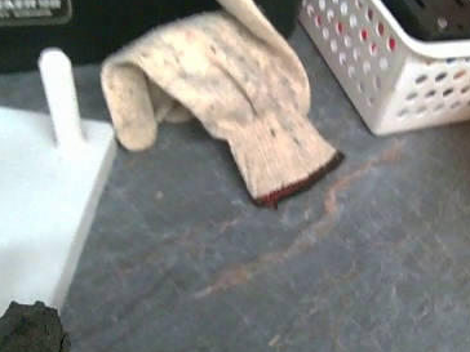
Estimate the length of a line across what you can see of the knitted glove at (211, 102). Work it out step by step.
Real size ~ 12.0 cm
Edges: (157, 28), (280, 197)
Size in pixels = sqrt((280 - 157)**2 + (197 - 28)**2) = 209 px
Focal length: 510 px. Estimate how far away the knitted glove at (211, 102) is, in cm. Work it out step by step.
Depth = focal length * real size / size in pixels = 510 * 12.0 / 209 = 29.3 cm
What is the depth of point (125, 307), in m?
0.241
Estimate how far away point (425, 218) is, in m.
0.310
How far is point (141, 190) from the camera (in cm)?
28.6
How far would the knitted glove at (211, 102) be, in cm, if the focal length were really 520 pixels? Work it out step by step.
Depth = focal length * real size / size in pixels = 520 * 12.0 / 209 = 29.9 cm
